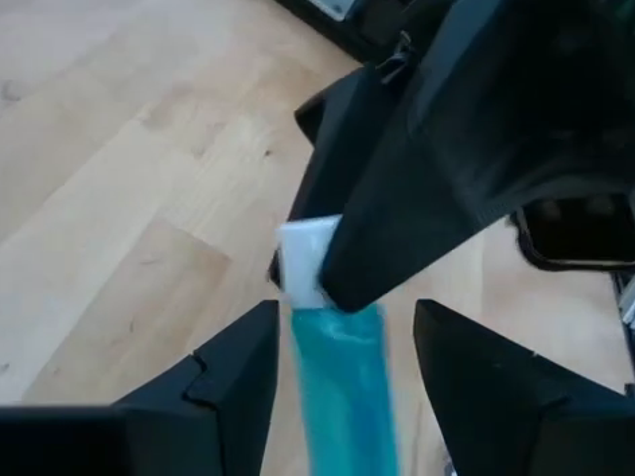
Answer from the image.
Would the white cap near [306, 234] have a smaller row number than the teal tube in an image array where row 0 is the top?

yes

If you slide a card upward over the picture from the bottom, which of the white cap near [306, 234] or the teal tube disappears later?

the white cap

